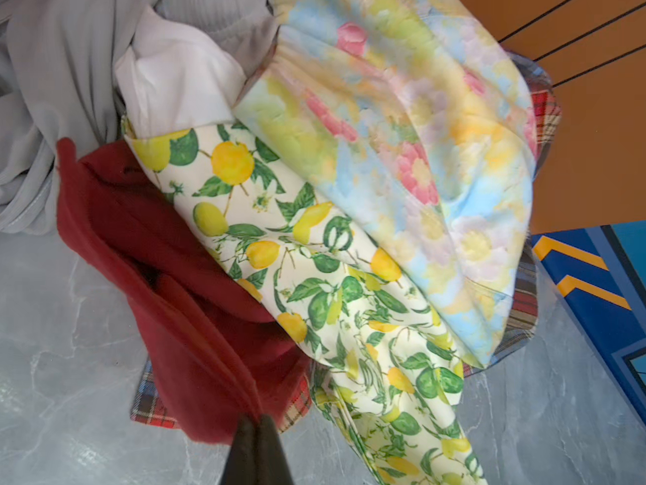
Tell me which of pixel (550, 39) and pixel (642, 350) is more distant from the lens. pixel (642, 350)
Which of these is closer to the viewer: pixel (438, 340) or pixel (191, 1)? pixel (191, 1)
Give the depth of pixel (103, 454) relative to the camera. 19.8 centimeters
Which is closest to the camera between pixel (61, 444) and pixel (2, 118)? pixel (2, 118)
